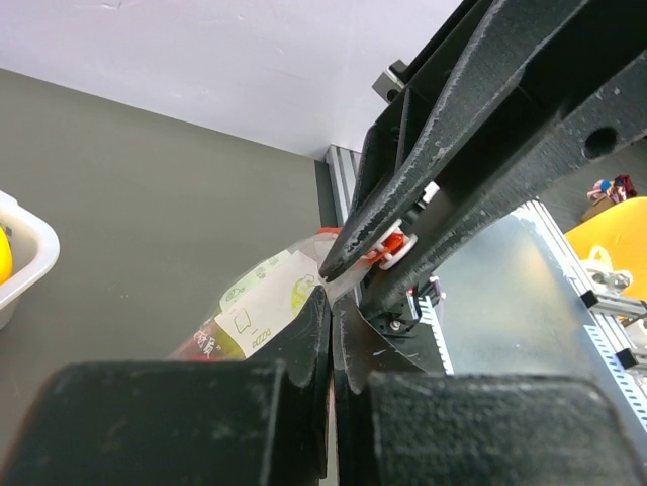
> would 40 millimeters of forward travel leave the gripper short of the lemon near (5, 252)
yes
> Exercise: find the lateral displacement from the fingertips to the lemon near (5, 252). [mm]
left 242 millimeters
